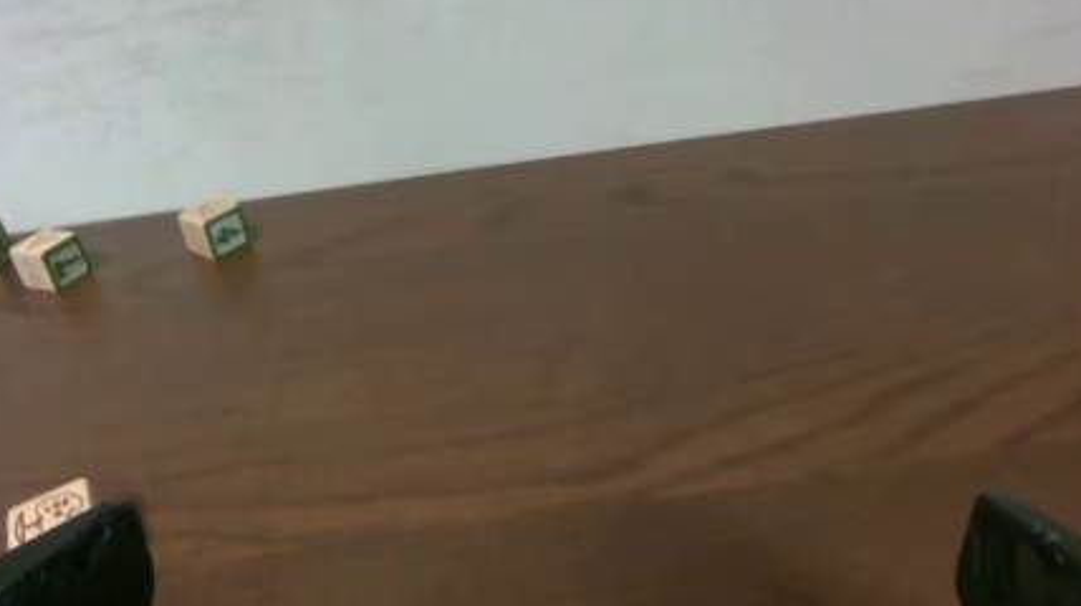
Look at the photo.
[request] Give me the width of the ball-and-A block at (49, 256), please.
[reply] Approx. 4.3 centimetres.
